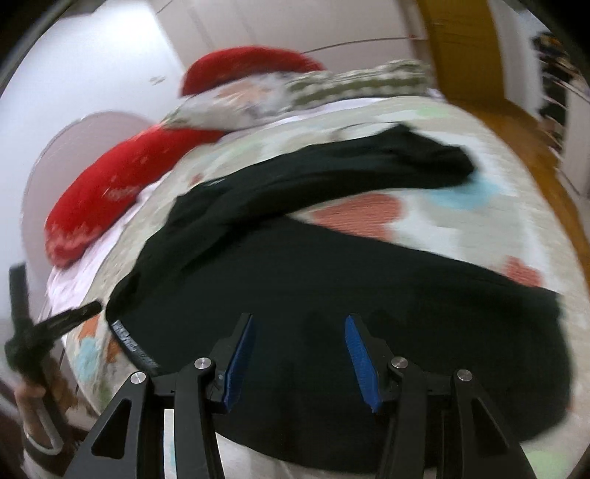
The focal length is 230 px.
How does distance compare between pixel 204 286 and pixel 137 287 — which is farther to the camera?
pixel 137 287

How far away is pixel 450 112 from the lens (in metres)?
0.30

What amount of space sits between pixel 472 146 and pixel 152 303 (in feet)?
1.51

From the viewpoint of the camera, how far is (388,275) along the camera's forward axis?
162mm

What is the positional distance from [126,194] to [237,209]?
65.6cm

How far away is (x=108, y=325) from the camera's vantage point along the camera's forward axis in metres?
0.23

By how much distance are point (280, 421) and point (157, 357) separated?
144 millimetres

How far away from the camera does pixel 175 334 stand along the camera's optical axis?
19.6 cm

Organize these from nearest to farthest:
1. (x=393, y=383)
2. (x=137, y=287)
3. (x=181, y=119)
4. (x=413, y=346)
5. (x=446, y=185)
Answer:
(x=393, y=383), (x=413, y=346), (x=446, y=185), (x=137, y=287), (x=181, y=119)

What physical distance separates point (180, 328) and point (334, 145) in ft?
1.02

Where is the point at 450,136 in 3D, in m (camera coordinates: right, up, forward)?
(0.229, 0.186, 0.242)

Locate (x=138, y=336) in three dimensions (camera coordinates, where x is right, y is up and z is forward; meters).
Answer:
(-0.185, -0.088, 0.209)

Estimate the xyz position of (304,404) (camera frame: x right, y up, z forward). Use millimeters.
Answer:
(5, -93, 127)

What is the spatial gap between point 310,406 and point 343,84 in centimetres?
66.3

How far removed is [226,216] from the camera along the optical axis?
25.3cm

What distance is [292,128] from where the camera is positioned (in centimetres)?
45.5

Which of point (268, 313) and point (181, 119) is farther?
point (181, 119)

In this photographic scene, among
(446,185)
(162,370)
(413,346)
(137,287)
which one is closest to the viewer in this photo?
(413,346)

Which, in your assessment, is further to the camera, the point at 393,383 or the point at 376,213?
the point at 376,213

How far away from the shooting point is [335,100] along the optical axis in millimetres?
499

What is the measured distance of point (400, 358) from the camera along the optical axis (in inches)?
3.00

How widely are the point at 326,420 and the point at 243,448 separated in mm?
65

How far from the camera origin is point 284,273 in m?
0.20
